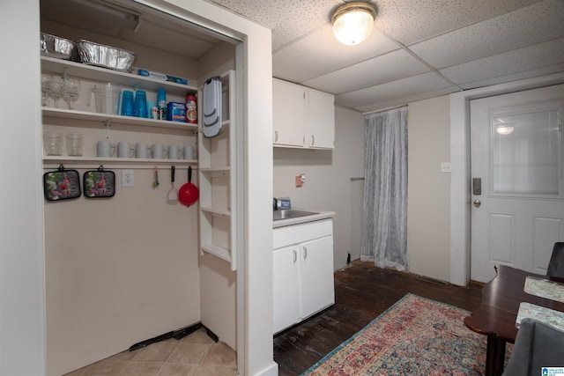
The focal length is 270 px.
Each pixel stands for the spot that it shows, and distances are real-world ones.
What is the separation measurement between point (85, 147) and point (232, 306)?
149 centimetres

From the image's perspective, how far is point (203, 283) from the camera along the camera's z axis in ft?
7.51

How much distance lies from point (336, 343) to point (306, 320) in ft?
1.29

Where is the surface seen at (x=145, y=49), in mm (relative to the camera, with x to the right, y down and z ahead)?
(-1027, -1044, 2045)

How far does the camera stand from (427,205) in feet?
11.2

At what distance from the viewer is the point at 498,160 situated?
3020 millimetres

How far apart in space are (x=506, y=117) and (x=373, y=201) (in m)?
1.78

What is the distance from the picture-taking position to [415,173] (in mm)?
3521

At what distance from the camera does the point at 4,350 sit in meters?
0.95

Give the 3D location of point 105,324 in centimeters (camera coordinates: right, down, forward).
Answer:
(-124, 96, 190)

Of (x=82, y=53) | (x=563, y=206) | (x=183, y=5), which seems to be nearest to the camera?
(x=183, y=5)

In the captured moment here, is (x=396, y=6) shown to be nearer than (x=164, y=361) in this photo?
Yes

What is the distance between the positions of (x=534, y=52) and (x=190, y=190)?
114 inches

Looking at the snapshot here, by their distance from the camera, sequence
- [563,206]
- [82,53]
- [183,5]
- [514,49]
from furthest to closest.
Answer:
[563,206], [514,49], [82,53], [183,5]

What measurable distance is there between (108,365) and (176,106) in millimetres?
1868

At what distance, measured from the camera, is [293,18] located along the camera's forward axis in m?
1.61

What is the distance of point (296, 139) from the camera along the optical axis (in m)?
2.70

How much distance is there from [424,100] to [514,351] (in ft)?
10.5

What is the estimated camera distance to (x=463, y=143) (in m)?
3.07

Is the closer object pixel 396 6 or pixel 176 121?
pixel 396 6

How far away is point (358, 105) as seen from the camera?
3.66 m

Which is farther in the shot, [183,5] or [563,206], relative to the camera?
[563,206]

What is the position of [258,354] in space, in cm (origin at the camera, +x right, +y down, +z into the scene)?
(-15, 105, 170)
